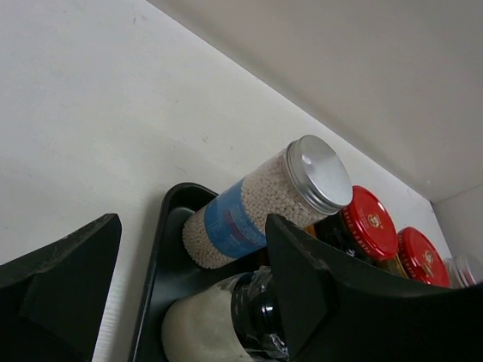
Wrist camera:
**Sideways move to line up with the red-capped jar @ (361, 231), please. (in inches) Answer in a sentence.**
The lateral offset of the red-capped jar @ (361, 231) from the gripper fingertips is 5.1 inches right.

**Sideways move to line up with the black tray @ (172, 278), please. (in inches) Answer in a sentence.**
The lateral offset of the black tray @ (172, 278) from the gripper fingertips is 0.8 inches left.

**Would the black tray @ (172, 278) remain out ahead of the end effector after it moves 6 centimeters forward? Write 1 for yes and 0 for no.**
0

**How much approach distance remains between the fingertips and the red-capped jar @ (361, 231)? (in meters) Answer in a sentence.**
In the gripper's forward direction, the gap from the tips to the red-capped jar @ (361, 231) measures 0.054 meters.

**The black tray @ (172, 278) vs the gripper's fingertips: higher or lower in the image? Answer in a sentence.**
In the image, the black tray @ (172, 278) appears lower than the gripper's fingertips.

